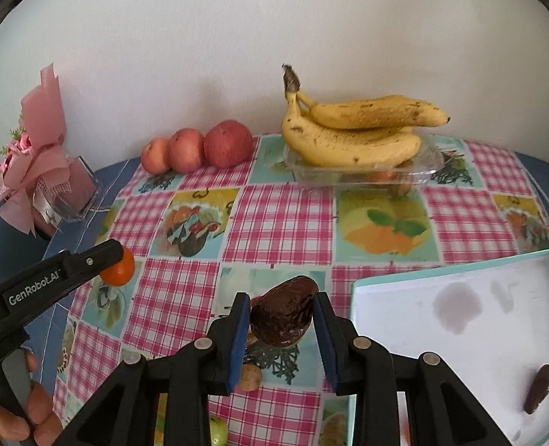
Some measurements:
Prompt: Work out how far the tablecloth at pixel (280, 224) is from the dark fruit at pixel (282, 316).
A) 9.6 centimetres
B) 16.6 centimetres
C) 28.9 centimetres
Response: B

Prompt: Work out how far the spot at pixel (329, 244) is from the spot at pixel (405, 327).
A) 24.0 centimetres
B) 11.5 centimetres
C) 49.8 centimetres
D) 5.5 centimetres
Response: B

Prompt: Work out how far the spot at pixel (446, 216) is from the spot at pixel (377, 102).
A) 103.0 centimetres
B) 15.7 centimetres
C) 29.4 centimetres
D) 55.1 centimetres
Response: B

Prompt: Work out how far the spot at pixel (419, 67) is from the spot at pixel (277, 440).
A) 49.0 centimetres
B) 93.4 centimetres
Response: A

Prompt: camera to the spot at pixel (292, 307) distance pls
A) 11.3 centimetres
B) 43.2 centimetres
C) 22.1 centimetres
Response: A

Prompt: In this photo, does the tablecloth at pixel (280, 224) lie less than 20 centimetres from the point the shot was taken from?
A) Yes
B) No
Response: B

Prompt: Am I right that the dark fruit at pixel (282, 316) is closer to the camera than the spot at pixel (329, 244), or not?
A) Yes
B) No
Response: A

